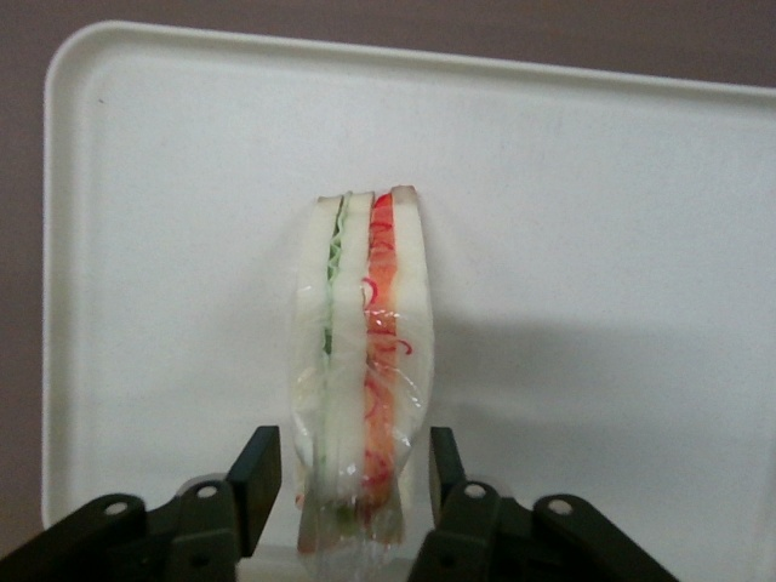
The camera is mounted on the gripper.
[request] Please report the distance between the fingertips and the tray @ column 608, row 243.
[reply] 153 millimeters
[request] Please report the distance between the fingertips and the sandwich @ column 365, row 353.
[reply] 36 millimeters
